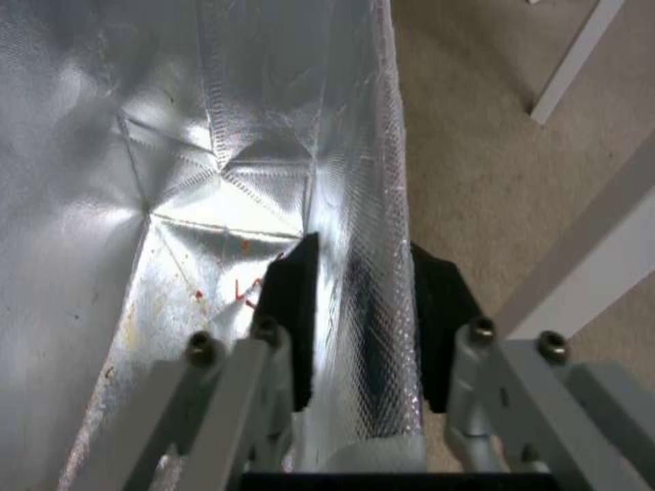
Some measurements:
Give the depth of the surface at [459, 173] relative to the camera. Answer in cm. -> 53.2
Is the camera more than 100 cm away from the surface at [623, 322]? Yes or no? -> No.
Need to know if the surface at [28, 43] is further from the camera than the surface at [426, 22]. Yes or no? -> No.
